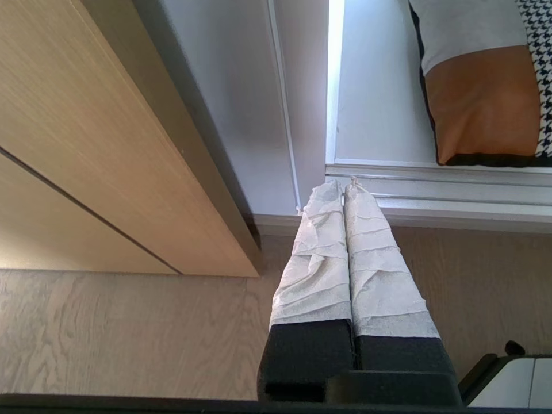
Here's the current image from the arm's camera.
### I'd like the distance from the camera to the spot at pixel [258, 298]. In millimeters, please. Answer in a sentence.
The z-distance from the camera to the spot at pixel [258, 298] is 720 millimeters.

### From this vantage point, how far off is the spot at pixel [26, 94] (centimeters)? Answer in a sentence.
In camera coordinates, the spot at pixel [26, 94] has a depth of 26.5 centimeters.

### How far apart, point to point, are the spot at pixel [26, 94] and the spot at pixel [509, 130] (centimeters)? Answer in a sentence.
The real-world distance between the spot at pixel [26, 94] and the spot at pixel [509, 130] is approximately 67.9 centimeters.

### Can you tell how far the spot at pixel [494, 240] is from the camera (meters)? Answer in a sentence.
The camera is separated from the spot at pixel [494, 240] by 0.725 meters.

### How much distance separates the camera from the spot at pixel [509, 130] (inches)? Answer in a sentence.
The camera sees the spot at pixel [509, 130] at a depth of 24.6 inches.

